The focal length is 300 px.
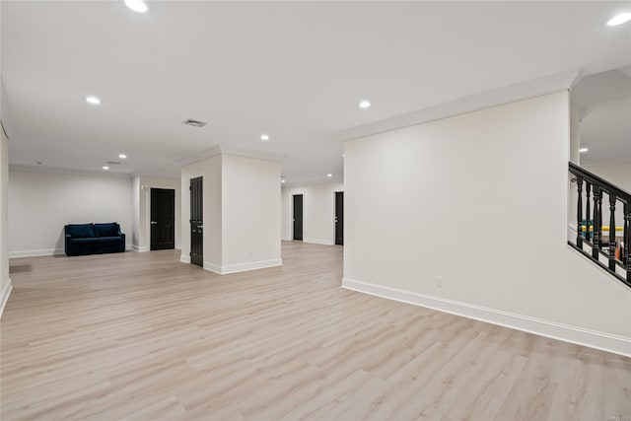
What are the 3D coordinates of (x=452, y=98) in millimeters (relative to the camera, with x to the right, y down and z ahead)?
(1587, -1306, 3434)

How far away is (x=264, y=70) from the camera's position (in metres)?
2.78

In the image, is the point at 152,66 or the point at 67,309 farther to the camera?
the point at 67,309

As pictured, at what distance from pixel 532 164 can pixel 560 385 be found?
205 centimetres

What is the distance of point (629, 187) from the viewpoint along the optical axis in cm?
732

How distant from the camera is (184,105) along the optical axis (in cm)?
370

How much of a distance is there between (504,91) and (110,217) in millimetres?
11350

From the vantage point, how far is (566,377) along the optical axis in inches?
87.4

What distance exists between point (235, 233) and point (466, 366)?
4.82 m

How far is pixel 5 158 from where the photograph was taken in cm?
408

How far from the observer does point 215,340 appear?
2.86m

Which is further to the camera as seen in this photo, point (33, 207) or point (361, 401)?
point (33, 207)

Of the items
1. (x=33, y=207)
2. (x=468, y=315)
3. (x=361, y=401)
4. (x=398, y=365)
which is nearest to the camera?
(x=361, y=401)

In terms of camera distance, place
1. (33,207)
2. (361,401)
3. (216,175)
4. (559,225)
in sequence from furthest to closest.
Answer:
(33,207), (216,175), (559,225), (361,401)

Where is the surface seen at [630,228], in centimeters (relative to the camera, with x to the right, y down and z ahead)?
(284, 16, 266)

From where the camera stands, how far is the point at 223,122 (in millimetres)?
4422

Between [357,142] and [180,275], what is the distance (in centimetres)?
424

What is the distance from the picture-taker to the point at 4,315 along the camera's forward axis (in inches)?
137

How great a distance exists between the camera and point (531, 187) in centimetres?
308

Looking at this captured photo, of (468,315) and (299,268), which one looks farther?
(299,268)

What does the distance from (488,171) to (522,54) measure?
1.25 m

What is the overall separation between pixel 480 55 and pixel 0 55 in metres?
4.03

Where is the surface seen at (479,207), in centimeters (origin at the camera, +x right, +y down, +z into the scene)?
(190, -3, 343)
